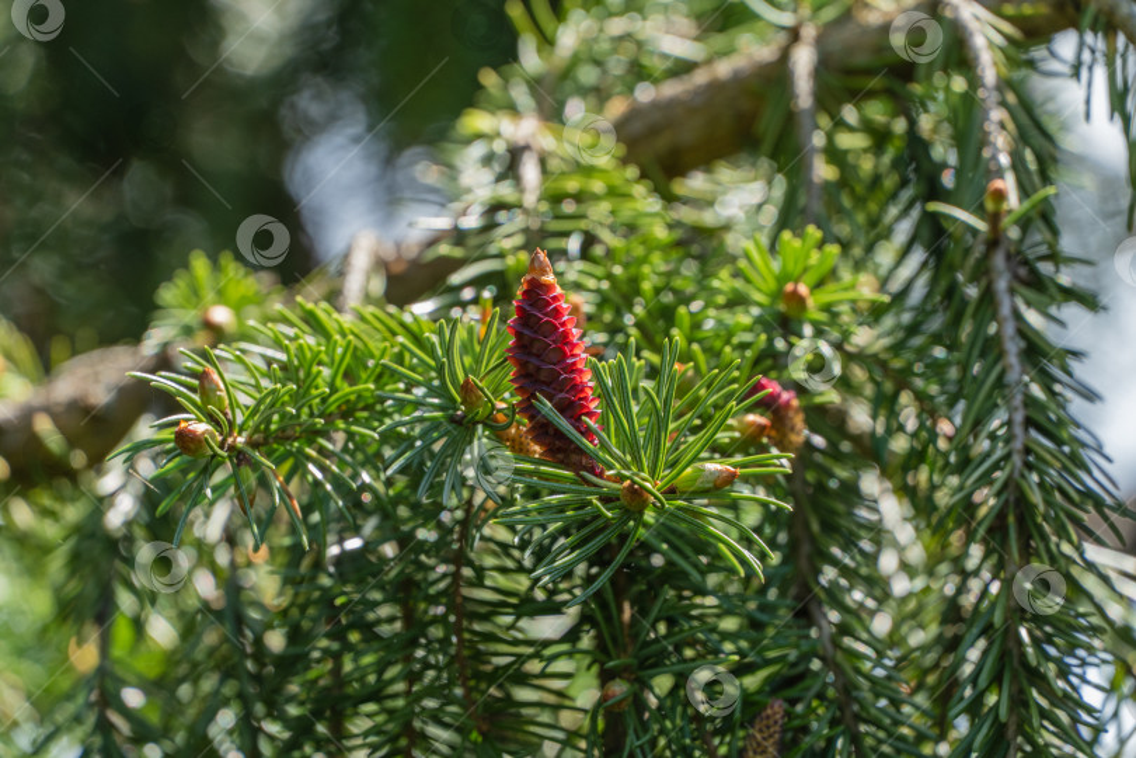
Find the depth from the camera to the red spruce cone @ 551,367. 247 millimetres
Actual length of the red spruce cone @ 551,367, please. 43 millimetres
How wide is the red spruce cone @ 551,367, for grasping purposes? 15 millimetres
